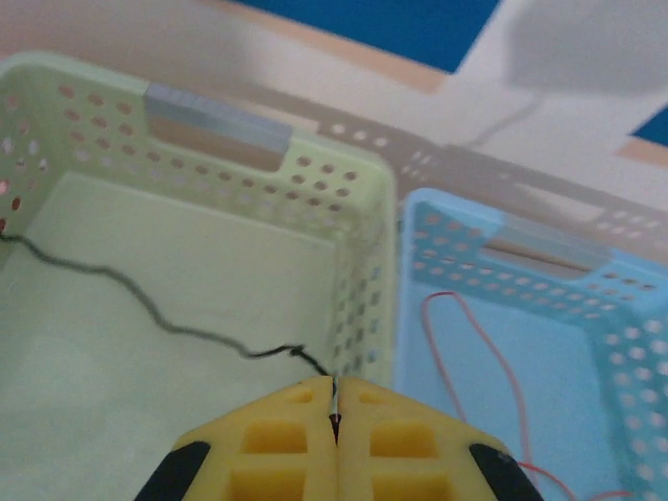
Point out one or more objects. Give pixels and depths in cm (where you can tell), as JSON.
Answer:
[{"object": "green basket", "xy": [313, 157], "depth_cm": 23.5}, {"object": "black cable", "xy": [157, 312]}, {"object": "blue basket", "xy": [491, 224], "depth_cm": 24.2}, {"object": "red cable", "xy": [497, 355]}]

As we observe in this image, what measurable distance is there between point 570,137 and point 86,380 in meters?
0.317

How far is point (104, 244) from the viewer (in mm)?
247

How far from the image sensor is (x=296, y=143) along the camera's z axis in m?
0.229

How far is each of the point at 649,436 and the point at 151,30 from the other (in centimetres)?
38.7

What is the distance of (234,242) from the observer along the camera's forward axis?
0.898ft

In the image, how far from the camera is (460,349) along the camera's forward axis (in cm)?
28.4

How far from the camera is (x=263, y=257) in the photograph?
0.902 feet

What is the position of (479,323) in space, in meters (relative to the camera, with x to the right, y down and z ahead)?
(0.108, 0.053, 0.298)

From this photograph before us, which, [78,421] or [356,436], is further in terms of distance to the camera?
[78,421]

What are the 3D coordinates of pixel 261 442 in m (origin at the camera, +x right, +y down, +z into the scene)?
(-0.013, 0.034, 0.073)

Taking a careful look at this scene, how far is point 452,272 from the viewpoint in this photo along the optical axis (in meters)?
0.283

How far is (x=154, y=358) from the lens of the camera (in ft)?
0.739

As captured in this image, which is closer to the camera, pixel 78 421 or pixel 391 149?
pixel 78 421

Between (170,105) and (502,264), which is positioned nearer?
(170,105)

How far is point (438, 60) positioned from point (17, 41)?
0.769 feet

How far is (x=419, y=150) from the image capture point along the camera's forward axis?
0.281 m

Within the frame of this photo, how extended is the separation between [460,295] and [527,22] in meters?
0.178
